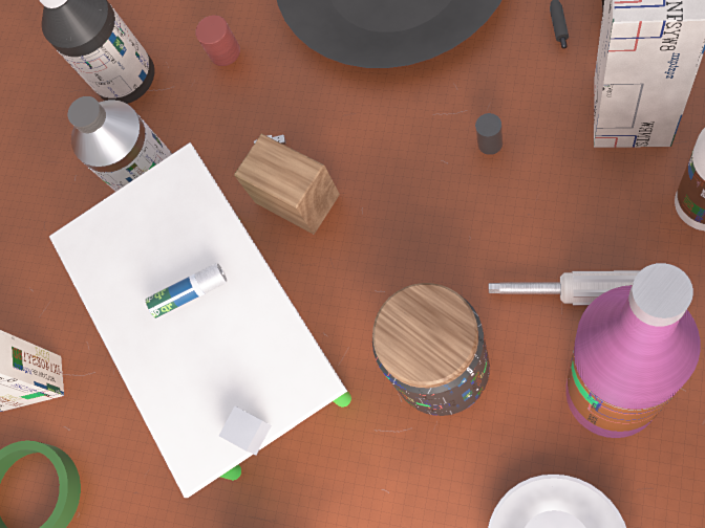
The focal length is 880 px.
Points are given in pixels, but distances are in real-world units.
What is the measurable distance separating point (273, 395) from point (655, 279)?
0.32 m

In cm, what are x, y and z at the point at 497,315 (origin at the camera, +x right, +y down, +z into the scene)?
(12.9, 4.6, 77.9)

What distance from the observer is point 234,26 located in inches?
36.65

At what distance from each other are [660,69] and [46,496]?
2.122 feet

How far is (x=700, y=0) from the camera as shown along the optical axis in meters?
0.62

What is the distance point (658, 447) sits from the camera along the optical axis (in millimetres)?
720

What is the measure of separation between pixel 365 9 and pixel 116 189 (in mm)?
312

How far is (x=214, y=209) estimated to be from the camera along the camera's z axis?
0.73 m

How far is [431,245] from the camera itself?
0.81 m

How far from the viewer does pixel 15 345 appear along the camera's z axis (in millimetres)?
767

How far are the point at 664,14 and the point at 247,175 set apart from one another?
371mm

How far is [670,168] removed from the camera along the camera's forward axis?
2.597 feet

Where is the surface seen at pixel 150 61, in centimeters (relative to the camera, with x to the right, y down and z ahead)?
(-21.4, -21.5, 92.5)

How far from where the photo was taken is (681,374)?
0.55 m

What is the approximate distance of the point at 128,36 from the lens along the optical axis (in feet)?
2.86

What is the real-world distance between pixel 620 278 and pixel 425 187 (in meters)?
0.20

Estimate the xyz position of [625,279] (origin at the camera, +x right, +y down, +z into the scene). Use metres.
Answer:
(0.229, 0.013, 0.739)
